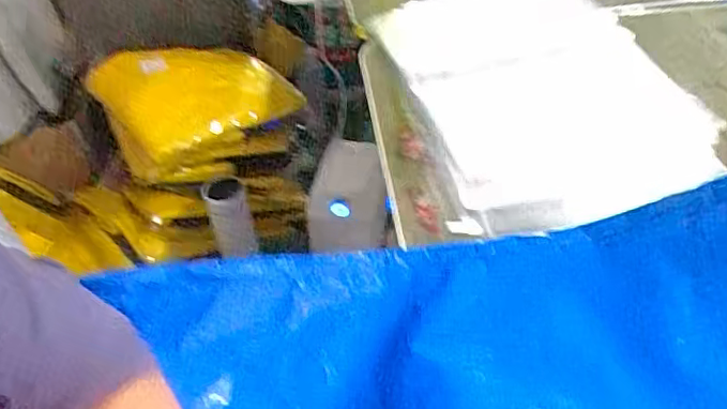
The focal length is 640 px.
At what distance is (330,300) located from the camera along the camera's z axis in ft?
1.620

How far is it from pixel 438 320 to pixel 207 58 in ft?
2.167

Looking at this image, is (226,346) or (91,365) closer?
(91,365)

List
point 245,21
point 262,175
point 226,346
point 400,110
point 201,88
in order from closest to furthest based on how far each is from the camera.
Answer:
point 226,346, point 400,110, point 201,88, point 262,175, point 245,21

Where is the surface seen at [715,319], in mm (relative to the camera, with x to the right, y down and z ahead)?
(254, 83, 458)

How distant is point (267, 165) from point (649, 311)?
2.374 ft

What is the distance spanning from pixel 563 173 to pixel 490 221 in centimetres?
45.9

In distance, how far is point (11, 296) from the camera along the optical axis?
30.2 cm

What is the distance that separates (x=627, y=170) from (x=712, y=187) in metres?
0.539

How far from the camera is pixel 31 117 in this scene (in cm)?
102.7

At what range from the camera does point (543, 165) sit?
0.996m

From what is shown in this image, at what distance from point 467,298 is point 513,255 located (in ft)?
0.180

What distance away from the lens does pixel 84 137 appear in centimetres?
106.7

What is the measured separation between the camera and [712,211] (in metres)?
0.483

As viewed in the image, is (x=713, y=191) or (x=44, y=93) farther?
(x=44, y=93)

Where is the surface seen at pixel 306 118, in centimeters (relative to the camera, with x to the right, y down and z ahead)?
(-8.9, -13.6, 102.0)

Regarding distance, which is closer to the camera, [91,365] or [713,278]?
[91,365]

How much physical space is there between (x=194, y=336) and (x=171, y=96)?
0.616m

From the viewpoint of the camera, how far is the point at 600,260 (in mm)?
489

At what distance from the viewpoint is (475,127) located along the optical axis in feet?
3.081

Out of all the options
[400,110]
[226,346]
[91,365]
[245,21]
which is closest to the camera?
[91,365]

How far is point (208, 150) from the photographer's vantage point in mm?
1033

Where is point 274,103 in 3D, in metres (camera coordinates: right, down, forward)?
(-0.139, -0.158, 1.012)
